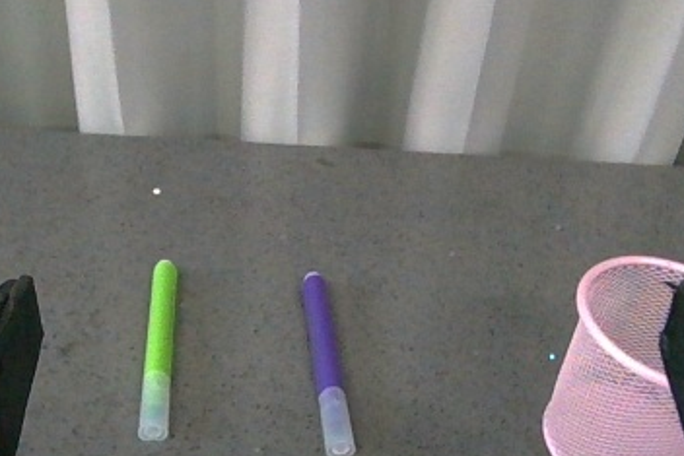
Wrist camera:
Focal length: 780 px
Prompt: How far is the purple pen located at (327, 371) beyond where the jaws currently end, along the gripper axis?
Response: about 24.3cm

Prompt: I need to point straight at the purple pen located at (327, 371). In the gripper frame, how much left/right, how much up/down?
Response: right: 2.2cm, down: 26.3cm

